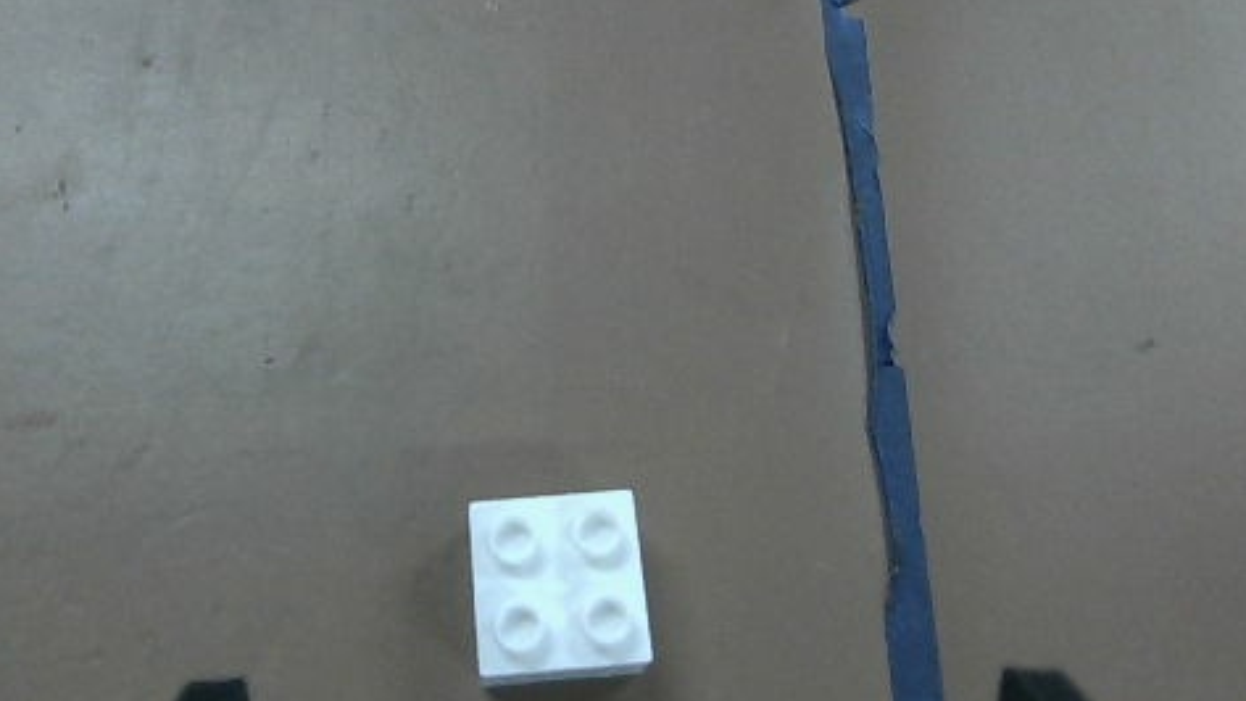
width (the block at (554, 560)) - 31 mm
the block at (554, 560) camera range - 228 mm
